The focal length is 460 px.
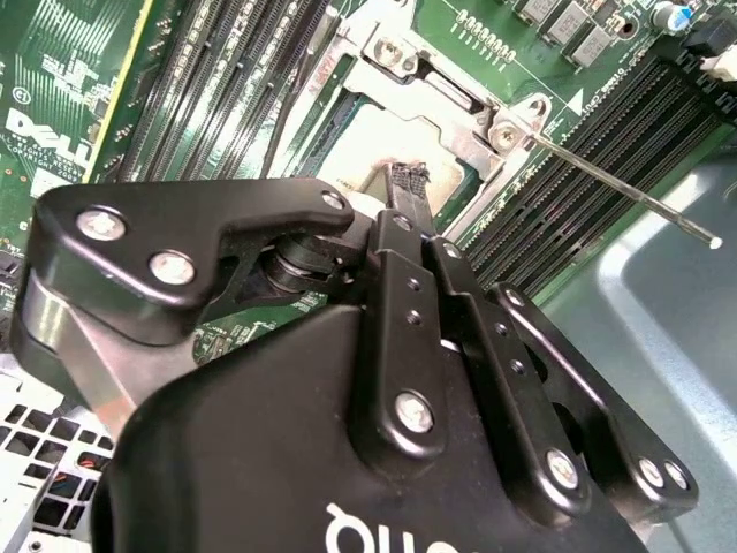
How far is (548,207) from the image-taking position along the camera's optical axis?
168mm

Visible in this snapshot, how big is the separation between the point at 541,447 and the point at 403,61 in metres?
0.113

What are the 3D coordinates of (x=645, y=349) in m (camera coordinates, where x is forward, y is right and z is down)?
(0.151, 0.093, 0.025)

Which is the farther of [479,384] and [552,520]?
[479,384]

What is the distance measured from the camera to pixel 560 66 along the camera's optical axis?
141mm

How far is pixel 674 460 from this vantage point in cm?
9.7

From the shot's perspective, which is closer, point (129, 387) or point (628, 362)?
point (129, 387)

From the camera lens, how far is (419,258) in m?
0.122

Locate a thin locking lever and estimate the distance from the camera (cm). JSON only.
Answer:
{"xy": [622, 190], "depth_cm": 11.1}

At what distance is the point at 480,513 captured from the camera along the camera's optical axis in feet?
0.219

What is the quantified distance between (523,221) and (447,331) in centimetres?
8.1

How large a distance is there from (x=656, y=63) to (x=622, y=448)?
118mm

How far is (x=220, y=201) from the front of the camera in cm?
9.3

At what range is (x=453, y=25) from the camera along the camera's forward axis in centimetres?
13.4

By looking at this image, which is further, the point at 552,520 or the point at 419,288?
the point at 419,288

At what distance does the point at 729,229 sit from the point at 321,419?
15.4cm

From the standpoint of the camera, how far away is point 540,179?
0.533 feet

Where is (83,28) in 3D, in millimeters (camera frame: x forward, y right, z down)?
(132, -83, -72)

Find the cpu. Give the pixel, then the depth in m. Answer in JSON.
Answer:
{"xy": [351, 161], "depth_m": 0.150}
